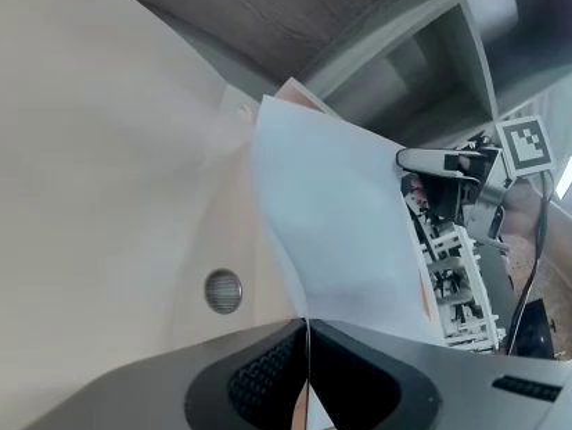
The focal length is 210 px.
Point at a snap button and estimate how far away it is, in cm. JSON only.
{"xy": [222, 291], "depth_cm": 12.4}
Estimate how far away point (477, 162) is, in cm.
20.3
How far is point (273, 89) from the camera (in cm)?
30.8
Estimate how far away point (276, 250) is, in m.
0.16
